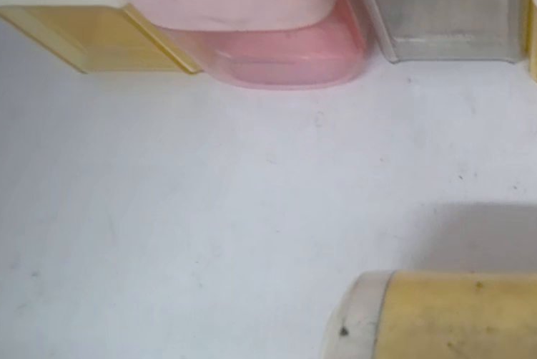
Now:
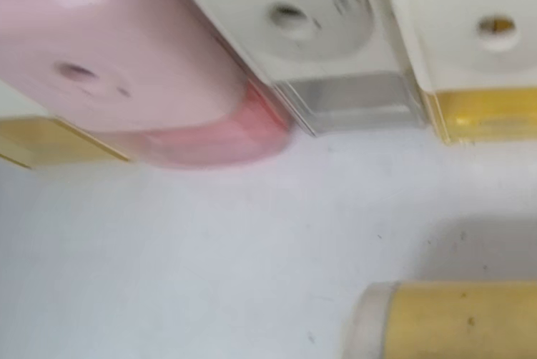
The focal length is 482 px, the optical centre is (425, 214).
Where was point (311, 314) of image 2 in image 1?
[383, 253]
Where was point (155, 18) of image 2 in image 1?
out of view
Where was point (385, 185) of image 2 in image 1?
[469, 122]
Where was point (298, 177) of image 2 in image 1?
[373, 106]
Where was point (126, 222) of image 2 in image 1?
[184, 139]
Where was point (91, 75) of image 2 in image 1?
out of view
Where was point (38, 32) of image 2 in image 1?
out of view
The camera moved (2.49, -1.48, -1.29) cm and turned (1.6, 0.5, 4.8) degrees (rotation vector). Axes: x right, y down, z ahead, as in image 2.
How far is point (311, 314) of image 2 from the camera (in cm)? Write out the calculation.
In image 1: (383, 253)
Lens distortion: small, but non-square pixels can throw off triangulation
Depth ≈ 16.0 cm
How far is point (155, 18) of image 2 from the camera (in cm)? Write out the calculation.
In image 1: out of view, so can't triangulate
Depth ≈ 11.2 cm
